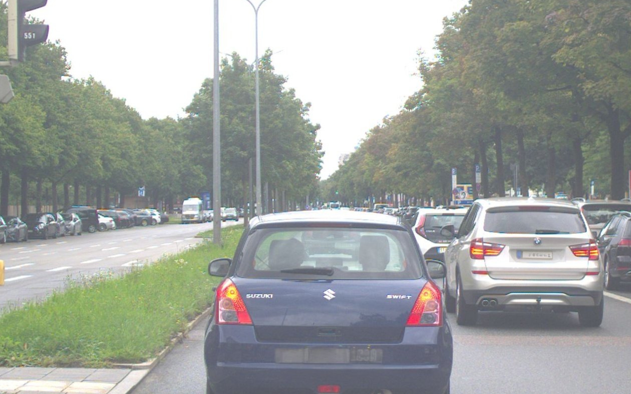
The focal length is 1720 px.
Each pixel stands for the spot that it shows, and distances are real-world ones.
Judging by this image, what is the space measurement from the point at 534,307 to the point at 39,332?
7.05m

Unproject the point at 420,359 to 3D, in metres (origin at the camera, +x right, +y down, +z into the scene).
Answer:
(0.66, 1.02, 10.83)

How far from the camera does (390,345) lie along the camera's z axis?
1086cm

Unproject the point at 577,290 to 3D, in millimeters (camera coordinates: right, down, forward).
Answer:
(3155, 1124, 20644)

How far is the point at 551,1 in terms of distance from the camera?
4139 cm

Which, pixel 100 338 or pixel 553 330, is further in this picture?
pixel 553 330

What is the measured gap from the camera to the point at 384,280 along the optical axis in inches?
430

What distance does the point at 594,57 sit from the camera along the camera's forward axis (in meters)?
40.6

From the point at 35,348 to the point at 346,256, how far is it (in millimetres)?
5754

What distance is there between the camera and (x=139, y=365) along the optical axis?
15374mm

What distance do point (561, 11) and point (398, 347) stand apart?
31.2m

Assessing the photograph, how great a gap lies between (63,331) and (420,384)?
6153mm

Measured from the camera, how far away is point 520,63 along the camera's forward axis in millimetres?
49968

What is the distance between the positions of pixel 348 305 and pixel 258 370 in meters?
0.70

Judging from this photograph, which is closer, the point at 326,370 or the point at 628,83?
the point at 326,370

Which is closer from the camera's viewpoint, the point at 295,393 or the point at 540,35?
the point at 295,393

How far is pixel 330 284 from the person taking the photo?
11.0 metres

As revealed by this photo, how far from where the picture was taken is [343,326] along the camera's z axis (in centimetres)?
1082

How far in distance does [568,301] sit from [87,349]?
7.15m

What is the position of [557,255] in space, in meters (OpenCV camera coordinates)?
(2.94, 0.71, 20.86)

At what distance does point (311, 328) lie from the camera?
10.8 metres

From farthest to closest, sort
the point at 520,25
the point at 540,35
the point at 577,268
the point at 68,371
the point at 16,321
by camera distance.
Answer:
the point at 520,25, the point at 540,35, the point at 577,268, the point at 16,321, the point at 68,371

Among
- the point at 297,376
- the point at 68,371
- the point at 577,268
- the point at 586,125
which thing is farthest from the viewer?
the point at 586,125
